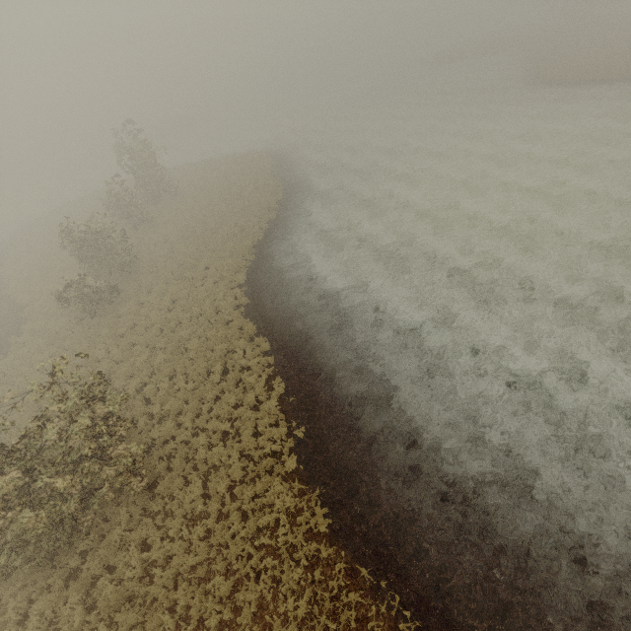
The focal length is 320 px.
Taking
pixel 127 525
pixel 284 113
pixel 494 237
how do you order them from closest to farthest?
pixel 127 525, pixel 494 237, pixel 284 113

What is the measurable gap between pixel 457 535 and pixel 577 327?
1008cm

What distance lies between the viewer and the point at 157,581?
9.74 meters

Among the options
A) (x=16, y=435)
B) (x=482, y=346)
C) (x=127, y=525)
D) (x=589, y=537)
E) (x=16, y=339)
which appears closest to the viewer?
(x=589, y=537)

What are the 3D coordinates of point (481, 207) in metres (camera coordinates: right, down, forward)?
(11.49, -7.47, 21.83)

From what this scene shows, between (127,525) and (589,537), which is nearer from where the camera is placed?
(589,537)

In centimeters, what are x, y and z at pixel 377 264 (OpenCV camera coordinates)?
(377, -311, 1931)

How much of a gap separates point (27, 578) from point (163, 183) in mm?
31286

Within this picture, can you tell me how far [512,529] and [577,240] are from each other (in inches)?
630

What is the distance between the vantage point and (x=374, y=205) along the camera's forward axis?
24938 mm

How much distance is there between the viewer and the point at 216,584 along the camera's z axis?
912 cm

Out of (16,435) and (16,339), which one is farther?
(16,339)

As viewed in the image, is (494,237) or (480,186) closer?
(494,237)

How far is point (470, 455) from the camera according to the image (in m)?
10.6

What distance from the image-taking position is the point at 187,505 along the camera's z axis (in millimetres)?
10945

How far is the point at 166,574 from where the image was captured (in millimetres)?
9695

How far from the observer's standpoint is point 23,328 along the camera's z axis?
21.7 metres
